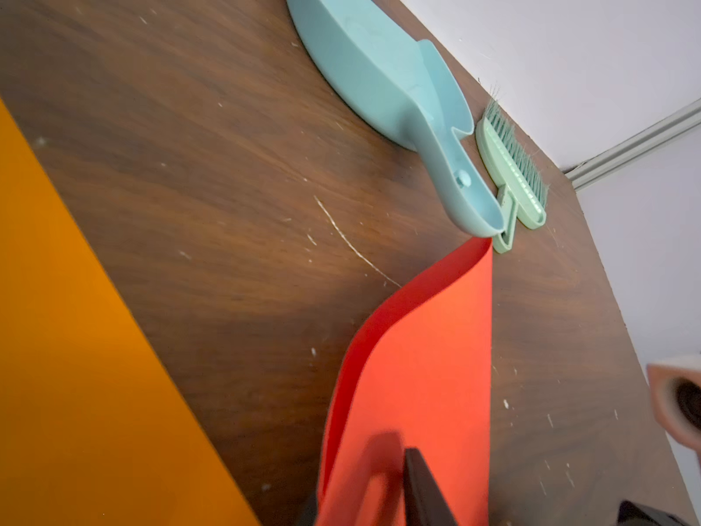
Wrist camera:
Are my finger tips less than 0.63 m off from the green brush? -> Yes.
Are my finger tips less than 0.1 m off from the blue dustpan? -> No.
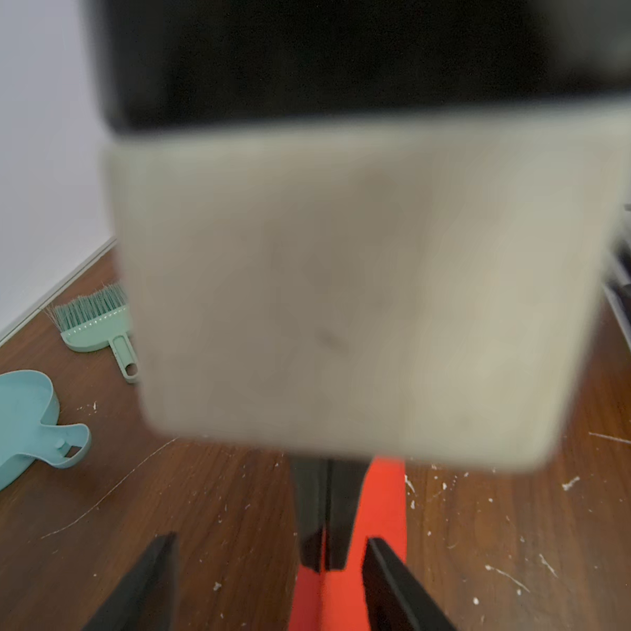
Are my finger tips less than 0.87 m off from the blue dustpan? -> Yes.
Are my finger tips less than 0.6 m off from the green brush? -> Yes.
